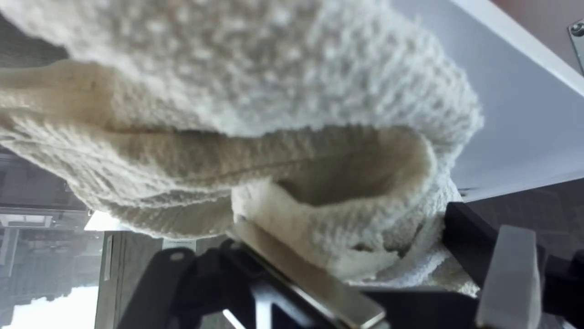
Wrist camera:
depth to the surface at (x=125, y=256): 205.1 centimetres.
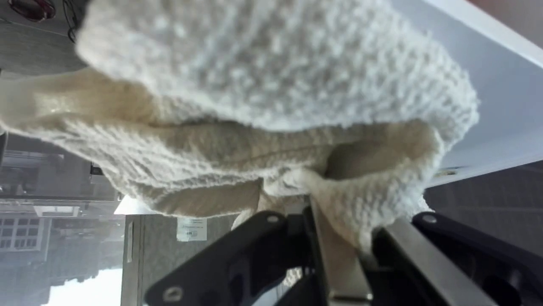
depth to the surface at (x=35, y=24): 199.5 centimetres.
